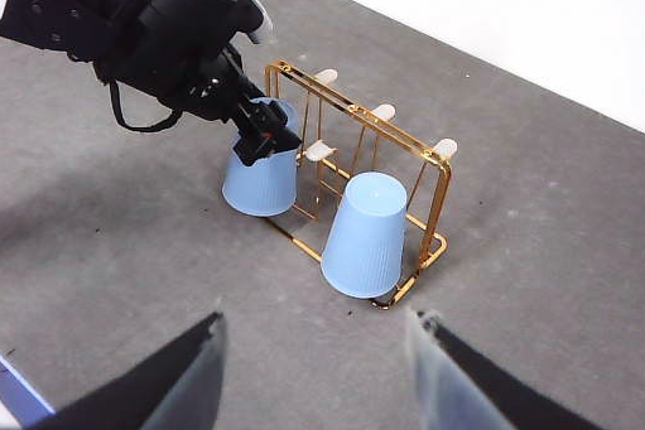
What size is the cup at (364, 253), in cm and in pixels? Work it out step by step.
Physical size ≈ 12.6 cm
Edges: (350, 296), (390, 176)
Size in the image = √((390 - 350)² + (296 - 176)²) = 126 px
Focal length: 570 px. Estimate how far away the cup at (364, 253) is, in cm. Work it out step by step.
Depth = focal length · physical size / size in the image = 570 · 12.6 / 126 = 57.0 cm
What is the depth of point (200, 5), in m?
0.407
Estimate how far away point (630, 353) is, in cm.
58.5
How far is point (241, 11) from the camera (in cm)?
43.3
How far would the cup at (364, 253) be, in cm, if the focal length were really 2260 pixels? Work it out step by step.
Depth = focal length · physical size / size in the image = 2260 · 12.6 / 126 = 226.0 cm
